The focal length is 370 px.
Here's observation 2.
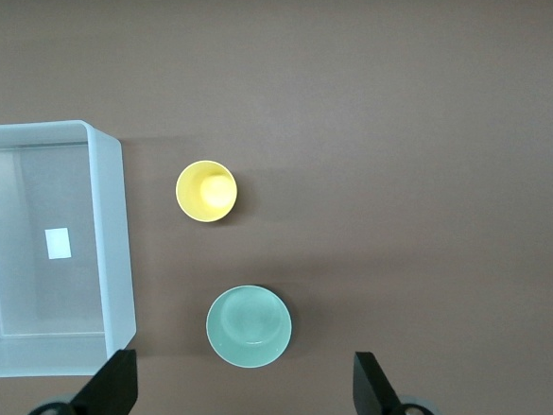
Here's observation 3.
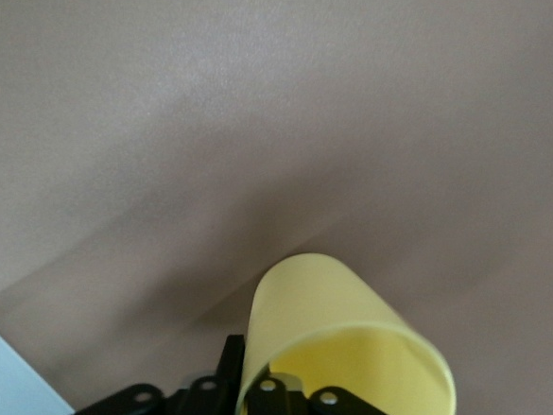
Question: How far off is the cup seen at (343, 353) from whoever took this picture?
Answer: 196 mm

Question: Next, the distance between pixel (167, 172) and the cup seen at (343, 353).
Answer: 132 mm

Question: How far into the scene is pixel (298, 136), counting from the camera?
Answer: 181 mm

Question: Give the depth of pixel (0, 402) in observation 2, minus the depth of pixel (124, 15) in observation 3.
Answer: 409 mm

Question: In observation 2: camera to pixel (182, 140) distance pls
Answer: 536 mm

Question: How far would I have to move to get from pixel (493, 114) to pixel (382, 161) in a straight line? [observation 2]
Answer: 166 mm

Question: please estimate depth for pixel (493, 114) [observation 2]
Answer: 520 mm

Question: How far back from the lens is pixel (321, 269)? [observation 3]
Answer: 172 mm

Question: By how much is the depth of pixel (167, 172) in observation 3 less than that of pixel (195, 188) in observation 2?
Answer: 347 mm

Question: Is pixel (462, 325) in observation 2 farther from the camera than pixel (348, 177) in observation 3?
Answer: Yes

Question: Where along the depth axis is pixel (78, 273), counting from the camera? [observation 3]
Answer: 181 mm

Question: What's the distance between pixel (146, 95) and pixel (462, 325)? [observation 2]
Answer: 575 mm

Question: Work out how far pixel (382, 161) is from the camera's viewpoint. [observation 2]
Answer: 529 mm

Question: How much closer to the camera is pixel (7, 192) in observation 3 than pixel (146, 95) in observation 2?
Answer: 365 mm

